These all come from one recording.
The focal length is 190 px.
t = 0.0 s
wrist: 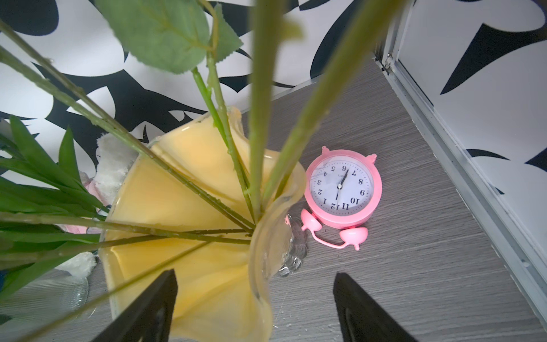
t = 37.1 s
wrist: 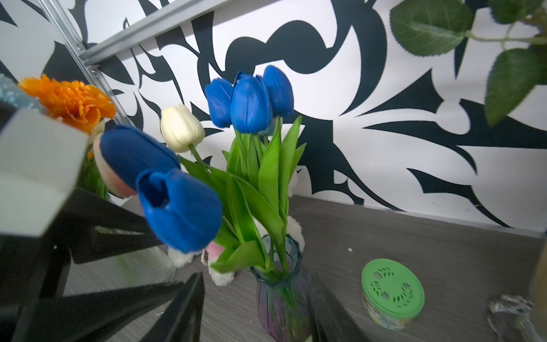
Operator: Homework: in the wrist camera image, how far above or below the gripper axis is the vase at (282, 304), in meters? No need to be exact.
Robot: 0.14 m down
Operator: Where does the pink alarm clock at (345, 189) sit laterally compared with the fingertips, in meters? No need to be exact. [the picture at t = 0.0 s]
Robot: 0.12 m right
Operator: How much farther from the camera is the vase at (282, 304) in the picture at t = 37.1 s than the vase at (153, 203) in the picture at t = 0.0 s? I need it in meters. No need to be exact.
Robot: 0.07 m
